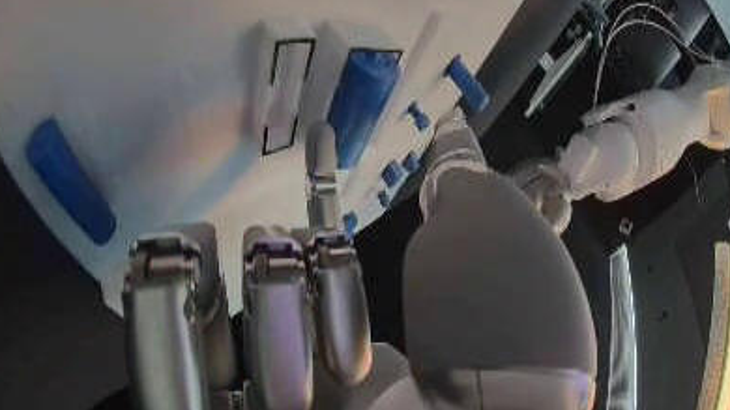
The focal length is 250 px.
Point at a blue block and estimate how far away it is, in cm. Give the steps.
Location: (365, 103)
Opposite edges: (333, 97), (380, 114)
Size in the image = sqrt((380 - 333)**2 + (114 - 97)**2) = 50 px
Actual size ~ 2.7 cm
Depth = focal length * actual size / size in the image = 250 * 2.7 / 50 = 13.5 cm
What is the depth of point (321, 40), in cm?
10.4
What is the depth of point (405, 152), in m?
0.312
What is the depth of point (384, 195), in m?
0.338
